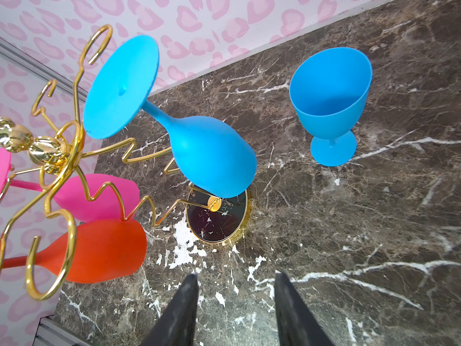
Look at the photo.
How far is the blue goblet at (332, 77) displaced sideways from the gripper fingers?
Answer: Estimate: 5.3 in right.
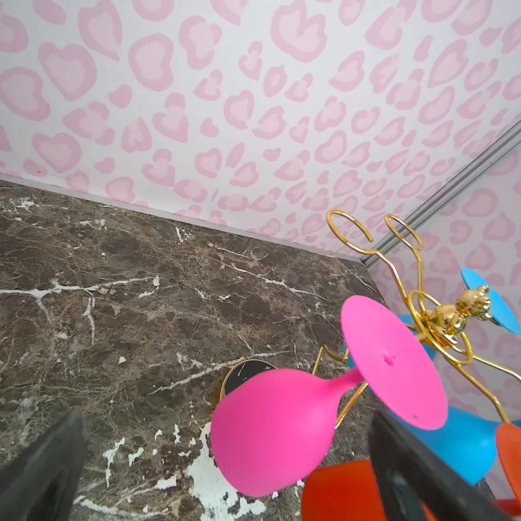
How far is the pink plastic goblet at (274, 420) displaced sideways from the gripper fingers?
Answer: Estimate: 1.5 in right.
